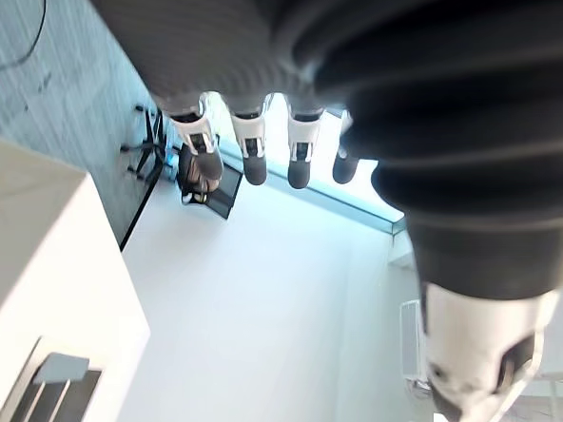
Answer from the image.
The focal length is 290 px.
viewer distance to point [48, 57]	48.2 inches
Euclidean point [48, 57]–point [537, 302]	65.5 inches
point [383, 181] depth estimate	2.9 inches
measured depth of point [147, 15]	2.8 inches
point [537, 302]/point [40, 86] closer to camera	point [537, 302]
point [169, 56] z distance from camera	3.2 inches
